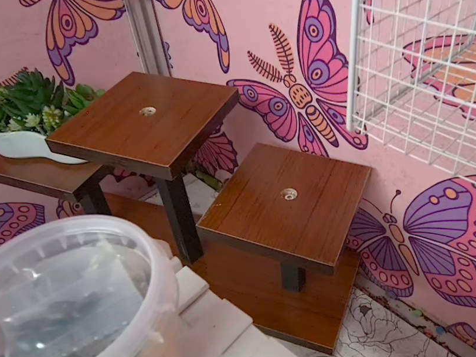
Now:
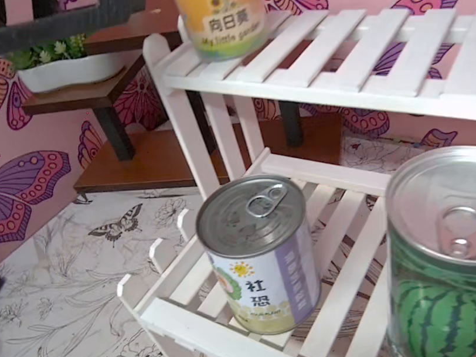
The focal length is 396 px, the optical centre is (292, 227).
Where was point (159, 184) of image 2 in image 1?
hidden
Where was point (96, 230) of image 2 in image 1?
hidden
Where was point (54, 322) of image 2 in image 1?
out of view
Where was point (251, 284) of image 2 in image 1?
out of view
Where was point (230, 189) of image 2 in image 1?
out of view
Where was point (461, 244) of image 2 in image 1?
out of view
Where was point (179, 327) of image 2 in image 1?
out of view
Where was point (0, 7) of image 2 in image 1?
out of view
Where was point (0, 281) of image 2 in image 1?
out of view
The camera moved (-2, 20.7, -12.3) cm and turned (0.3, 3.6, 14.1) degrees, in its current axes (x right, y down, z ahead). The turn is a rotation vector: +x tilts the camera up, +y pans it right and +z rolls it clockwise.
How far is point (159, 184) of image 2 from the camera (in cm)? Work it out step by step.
Match in image 1: hidden, so can't triangulate
Depth ~ 66.6 cm
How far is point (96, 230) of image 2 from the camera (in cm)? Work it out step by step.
Match in image 1: hidden, so can't triangulate
Depth ~ 62.8 cm
